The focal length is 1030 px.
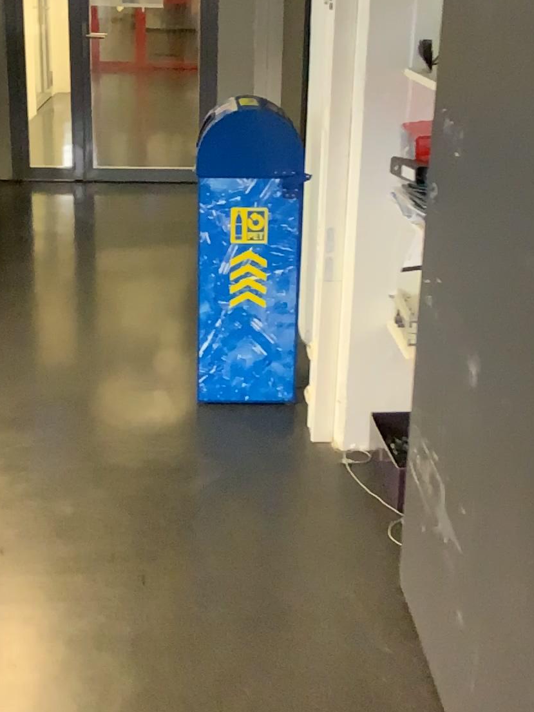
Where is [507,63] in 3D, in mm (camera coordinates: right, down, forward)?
(419, -508, 1761)

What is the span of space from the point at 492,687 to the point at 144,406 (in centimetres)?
203

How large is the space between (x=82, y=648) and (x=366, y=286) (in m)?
1.43

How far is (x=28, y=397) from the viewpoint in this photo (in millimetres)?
3747

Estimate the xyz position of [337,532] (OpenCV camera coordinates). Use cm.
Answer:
(20, 49, 298)

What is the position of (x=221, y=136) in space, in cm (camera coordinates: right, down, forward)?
(-15, -75, 343)

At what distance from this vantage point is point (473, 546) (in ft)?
6.63

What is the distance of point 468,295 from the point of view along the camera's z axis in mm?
2060

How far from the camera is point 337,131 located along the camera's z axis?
3.21 m

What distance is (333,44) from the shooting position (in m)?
3.43

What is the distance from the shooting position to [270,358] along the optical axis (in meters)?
3.68

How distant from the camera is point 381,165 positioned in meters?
3.14

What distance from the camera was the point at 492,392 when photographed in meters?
1.89

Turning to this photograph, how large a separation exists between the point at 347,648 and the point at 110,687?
558 mm

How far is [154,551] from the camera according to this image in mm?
2847
